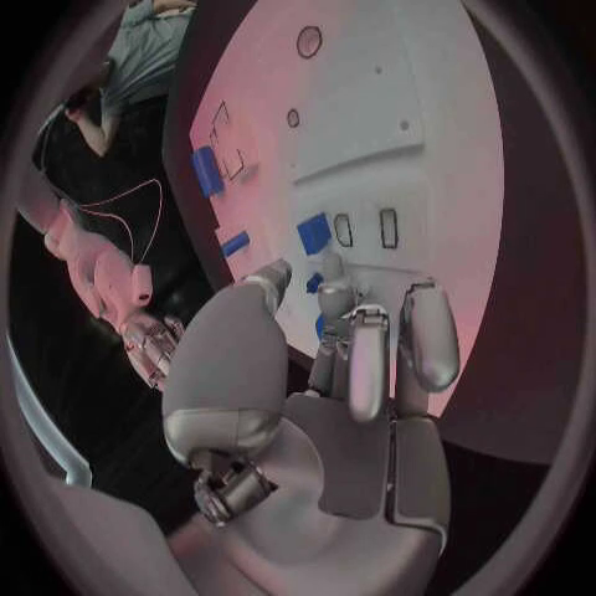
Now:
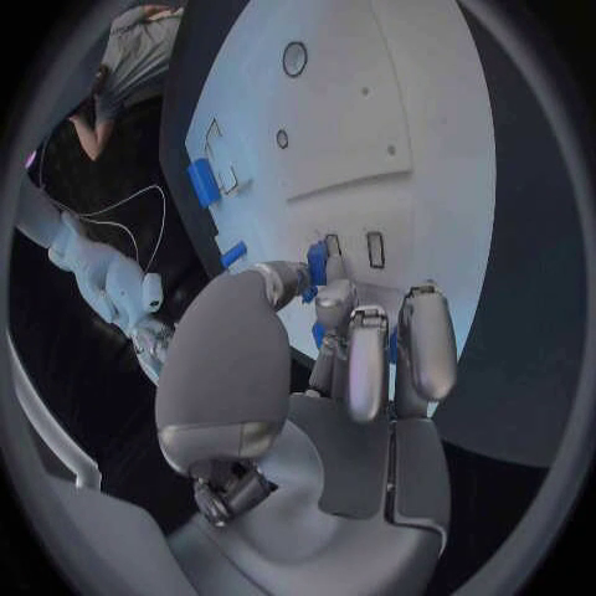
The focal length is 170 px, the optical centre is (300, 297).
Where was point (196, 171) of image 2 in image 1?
[200, 159]
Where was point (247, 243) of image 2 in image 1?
[250, 233]
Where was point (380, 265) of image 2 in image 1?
[393, 245]
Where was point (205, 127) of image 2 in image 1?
[211, 113]
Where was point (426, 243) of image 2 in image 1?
[439, 221]
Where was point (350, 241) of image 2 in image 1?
[361, 220]
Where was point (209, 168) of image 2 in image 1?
[213, 155]
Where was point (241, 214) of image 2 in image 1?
[245, 201]
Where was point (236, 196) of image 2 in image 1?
[240, 183]
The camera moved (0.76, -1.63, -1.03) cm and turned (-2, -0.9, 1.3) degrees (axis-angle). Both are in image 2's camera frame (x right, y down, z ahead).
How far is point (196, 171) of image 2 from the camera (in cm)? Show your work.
In image 1: (200, 159)
Lens distortion: too large to triangulate
Estimated depth ≈ 18.7 cm
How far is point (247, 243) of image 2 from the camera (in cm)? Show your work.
In image 1: (250, 233)
Lens distortion: too large to triangulate
Estimated depth ≈ 23.7 cm
